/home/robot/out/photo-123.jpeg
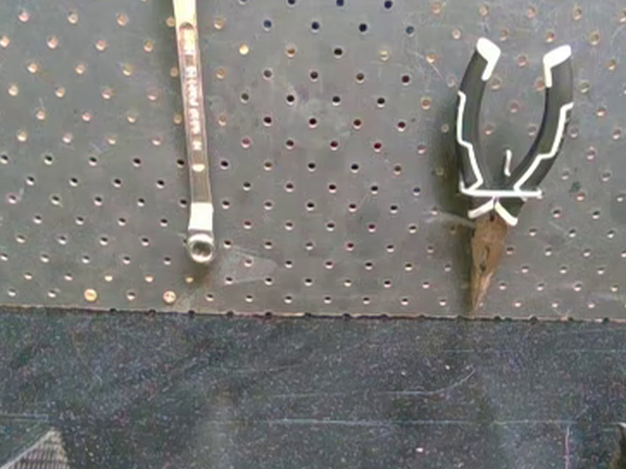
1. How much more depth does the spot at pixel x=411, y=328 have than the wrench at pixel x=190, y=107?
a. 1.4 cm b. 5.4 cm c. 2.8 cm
b
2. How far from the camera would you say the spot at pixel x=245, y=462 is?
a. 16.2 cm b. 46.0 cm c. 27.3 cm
c
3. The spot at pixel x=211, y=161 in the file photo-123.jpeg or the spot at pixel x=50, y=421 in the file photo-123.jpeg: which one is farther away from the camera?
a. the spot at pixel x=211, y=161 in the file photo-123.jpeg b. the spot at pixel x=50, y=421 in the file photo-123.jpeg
a
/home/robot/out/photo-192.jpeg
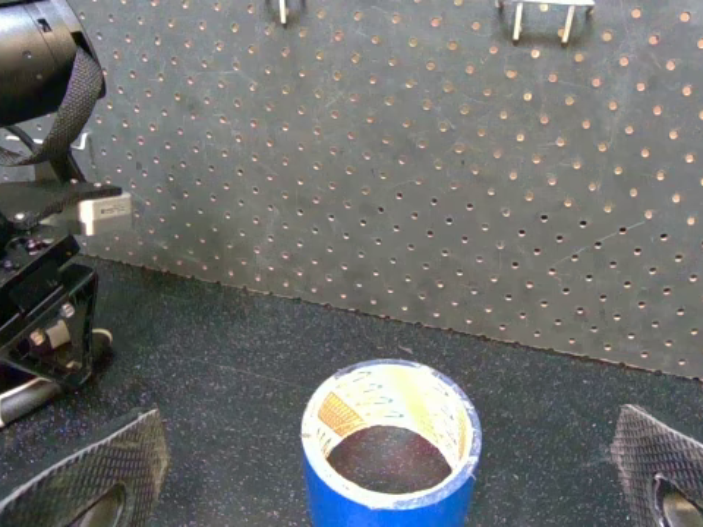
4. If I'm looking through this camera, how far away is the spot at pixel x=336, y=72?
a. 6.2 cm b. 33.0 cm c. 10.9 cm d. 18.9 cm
b
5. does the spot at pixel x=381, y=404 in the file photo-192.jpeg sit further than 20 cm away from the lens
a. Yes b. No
a
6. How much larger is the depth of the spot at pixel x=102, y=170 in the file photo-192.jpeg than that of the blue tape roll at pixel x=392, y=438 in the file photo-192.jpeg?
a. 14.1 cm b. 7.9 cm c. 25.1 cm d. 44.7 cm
a
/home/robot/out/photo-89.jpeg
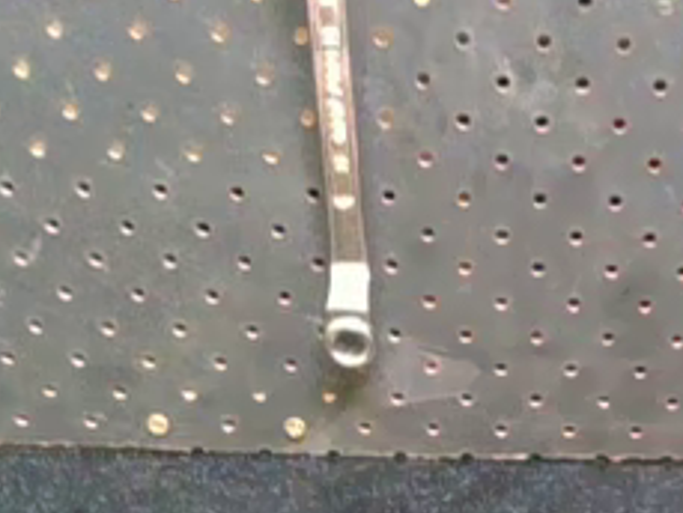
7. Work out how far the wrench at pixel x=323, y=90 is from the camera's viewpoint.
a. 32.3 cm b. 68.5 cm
a
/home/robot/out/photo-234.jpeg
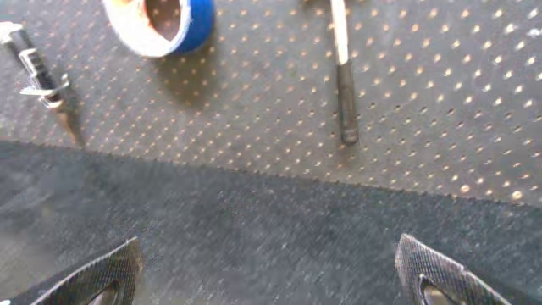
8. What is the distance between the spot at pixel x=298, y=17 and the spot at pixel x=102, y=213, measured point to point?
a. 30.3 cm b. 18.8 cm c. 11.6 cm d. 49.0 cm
a
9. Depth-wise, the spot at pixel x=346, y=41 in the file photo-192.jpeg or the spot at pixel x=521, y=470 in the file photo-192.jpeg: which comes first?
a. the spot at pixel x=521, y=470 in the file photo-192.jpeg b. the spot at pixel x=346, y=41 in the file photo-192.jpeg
a
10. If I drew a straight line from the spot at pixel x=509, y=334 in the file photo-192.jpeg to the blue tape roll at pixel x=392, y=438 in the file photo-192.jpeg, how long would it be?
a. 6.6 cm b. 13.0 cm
b
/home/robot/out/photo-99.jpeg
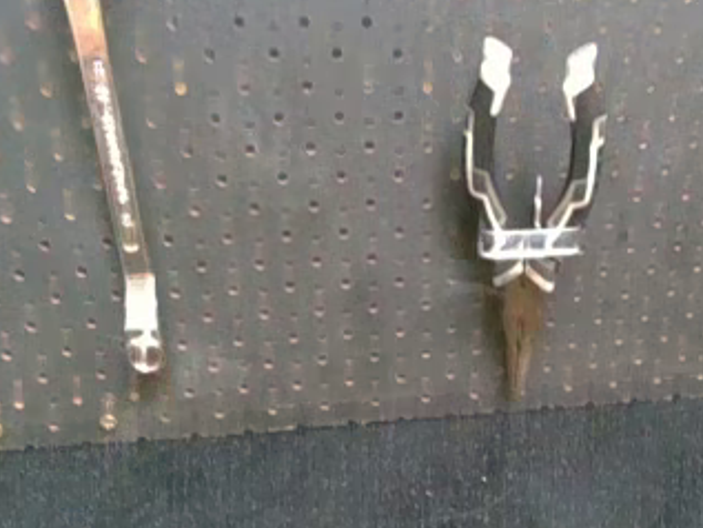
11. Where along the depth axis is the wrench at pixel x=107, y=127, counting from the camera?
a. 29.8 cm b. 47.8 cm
a
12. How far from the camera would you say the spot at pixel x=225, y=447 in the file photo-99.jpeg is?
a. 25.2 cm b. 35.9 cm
b
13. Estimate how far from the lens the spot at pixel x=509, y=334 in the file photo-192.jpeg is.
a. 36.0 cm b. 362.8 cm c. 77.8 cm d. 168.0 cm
a
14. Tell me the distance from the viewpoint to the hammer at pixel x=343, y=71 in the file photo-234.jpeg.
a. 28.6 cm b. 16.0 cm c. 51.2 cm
a
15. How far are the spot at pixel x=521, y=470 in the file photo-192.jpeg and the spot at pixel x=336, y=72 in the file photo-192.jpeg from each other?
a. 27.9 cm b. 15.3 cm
a
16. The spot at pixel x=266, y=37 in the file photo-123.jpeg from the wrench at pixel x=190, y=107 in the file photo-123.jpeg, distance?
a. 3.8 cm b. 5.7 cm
b
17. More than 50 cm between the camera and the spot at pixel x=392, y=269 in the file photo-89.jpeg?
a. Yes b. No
b
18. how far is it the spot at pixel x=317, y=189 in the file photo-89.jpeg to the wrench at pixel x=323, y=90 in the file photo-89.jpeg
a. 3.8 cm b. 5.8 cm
a
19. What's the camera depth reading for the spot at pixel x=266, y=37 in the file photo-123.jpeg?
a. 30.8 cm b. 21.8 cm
a
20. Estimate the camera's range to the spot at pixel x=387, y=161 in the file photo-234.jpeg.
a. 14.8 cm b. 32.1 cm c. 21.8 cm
b
